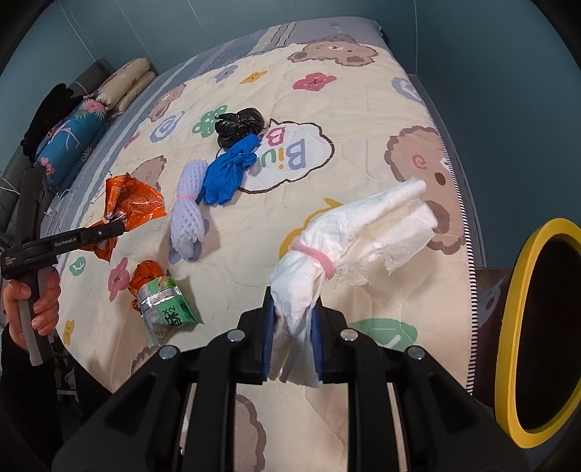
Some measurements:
**Question:** How much larger is the depth of the bed at (363,109) than that of point (304,421)?
**Answer:** 15.1 cm.

**Question:** Which would the camera see as farther away: point (160,329) or point (365,53)?
**Answer:** Point (365,53).

**Question:** What's the straight distance from the bed at (363,109) over to point (318,113)?
**Answer:** 7.1 cm.

**Question:** How far off is point (386,80) from whoever took this picture?
**Answer:** 31.9 cm.

**Question:** Estimate, in the real 3D scene, the distance from point (160,329) to point (238,416).
**Answer:** 12.9 cm.

**Question:** Distance of point (318,113) from the lens?
**Answer:** 31.4 cm.

**Question:** In terms of distance from the camera, by what margin does point (480,228) exceed point (238,416)?
**Answer:** 45.6 cm.

